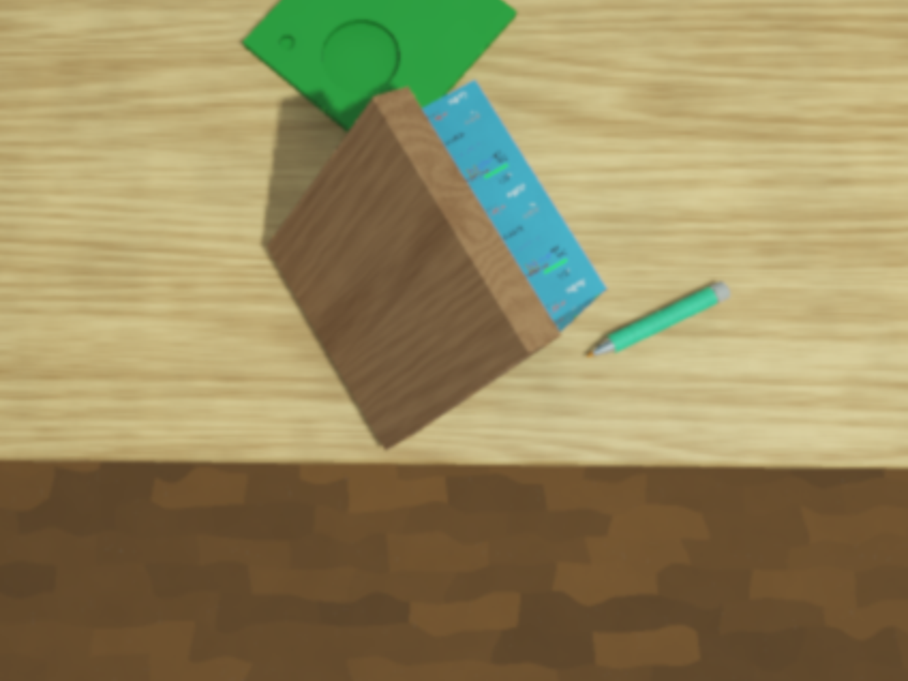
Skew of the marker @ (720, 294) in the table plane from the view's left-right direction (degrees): 26
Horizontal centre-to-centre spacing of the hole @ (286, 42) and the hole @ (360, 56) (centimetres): 4.6
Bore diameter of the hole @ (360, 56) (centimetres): 4.8
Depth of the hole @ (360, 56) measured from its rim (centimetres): 0.6
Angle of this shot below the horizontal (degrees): 80
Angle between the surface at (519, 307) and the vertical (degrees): 61
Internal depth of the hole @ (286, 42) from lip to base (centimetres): 0.4
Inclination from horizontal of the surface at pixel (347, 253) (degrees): 61
